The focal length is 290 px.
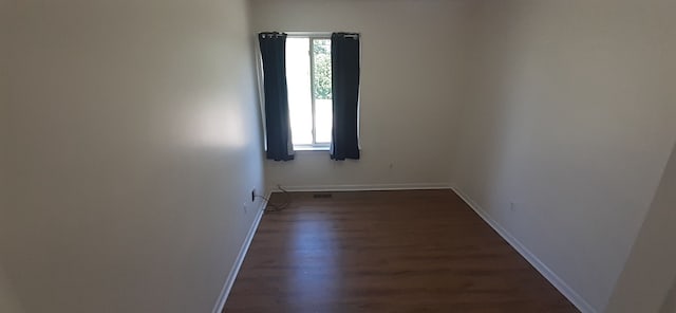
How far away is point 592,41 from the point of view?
1.96 m

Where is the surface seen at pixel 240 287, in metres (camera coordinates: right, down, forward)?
(-0.76, 1.02, 2.25)

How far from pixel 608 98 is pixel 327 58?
2804 mm

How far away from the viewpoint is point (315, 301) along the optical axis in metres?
2.11

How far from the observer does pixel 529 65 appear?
2557 mm

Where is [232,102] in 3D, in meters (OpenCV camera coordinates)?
(-0.91, -0.47, 2.49)

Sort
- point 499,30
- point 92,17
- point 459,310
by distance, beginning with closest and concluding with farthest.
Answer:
point 92,17 → point 459,310 → point 499,30

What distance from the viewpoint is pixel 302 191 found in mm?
4051

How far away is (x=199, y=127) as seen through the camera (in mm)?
1753

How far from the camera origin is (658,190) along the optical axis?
1.75ft

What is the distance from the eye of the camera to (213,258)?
6.51ft

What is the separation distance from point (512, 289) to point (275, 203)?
2.65m

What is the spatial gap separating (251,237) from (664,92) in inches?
125

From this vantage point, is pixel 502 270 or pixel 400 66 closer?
pixel 502 270

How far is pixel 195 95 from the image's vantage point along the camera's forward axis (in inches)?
67.7

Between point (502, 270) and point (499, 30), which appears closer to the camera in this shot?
point (502, 270)

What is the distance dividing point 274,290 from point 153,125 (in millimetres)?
1547

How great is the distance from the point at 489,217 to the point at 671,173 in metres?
3.03

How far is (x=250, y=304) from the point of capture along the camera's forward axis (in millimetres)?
2088

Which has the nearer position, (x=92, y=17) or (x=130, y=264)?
(x=92, y=17)

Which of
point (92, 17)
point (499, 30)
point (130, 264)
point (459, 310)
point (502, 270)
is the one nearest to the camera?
point (92, 17)

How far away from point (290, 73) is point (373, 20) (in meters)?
1.22

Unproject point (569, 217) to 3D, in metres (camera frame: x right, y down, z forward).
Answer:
(1.74, 0.46, 2.16)
